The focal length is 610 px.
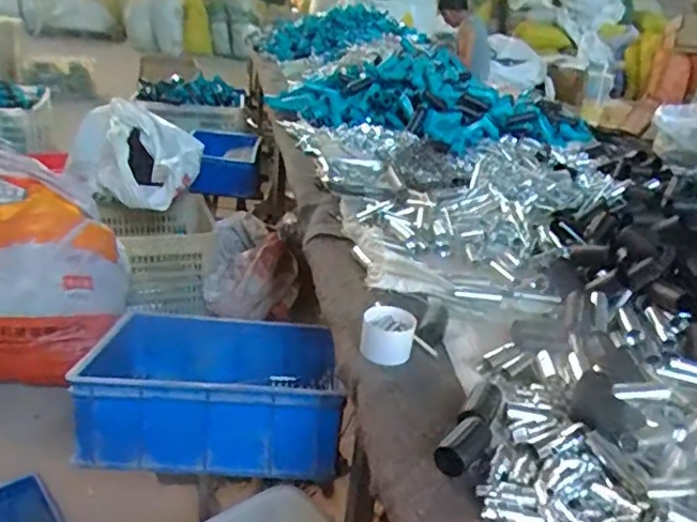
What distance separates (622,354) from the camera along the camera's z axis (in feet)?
2.43

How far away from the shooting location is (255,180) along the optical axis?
2275 millimetres

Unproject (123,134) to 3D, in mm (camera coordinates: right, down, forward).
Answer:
(-652, -368, 1760)

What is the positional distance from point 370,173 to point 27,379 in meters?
0.98

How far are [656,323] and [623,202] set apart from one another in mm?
335

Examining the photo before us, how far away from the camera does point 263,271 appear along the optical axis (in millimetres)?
1833

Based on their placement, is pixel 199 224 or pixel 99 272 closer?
pixel 99 272

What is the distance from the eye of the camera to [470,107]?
193.7 centimetres

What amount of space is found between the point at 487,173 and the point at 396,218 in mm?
378

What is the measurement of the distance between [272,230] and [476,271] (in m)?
1.15

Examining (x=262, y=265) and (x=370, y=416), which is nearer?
(x=370, y=416)

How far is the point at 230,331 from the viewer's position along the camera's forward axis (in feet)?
3.66

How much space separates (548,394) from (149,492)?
106.1 centimetres

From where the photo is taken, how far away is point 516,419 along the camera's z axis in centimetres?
64.9

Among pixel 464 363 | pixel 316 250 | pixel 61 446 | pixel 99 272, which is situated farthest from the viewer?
pixel 99 272

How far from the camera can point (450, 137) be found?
5.776ft

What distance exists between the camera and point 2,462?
1392mm

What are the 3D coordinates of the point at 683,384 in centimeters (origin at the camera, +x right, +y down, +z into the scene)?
(42.1, 15.5, 76.4)

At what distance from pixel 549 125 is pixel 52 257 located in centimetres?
151.6

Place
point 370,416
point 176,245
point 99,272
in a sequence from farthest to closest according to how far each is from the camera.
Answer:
point 176,245 → point 99,272 → point 370,416

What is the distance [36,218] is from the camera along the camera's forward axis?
145.1 centimetres

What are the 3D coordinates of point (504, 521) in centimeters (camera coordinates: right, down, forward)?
(13.5, 22.6, 52.6)

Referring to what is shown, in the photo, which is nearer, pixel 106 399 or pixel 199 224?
pixel 106 399
